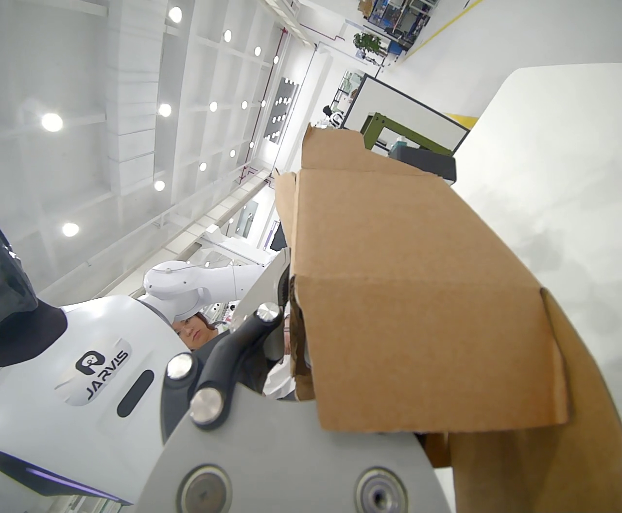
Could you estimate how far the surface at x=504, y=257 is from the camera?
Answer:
approximately 8 centimeters
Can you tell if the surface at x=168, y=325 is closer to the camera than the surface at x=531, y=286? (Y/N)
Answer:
N
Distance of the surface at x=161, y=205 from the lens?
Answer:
approximately 514 centimeters
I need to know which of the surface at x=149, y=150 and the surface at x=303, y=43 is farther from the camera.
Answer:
the surface at x=303, y=43
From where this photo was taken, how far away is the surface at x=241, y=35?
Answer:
approximately 501 centimeters
